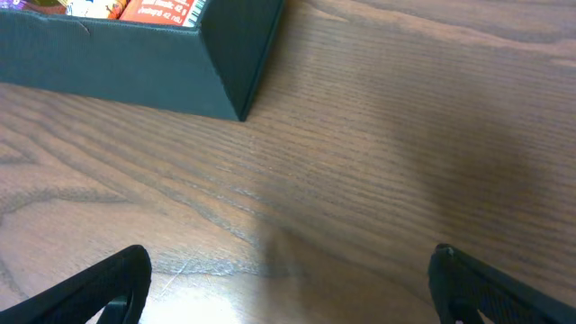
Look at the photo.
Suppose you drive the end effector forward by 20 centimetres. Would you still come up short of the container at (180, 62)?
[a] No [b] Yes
[a] No
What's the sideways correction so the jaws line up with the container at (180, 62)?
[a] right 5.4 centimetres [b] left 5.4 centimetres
[b] left 5.4 centimetres
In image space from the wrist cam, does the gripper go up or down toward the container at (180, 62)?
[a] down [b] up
[b] up
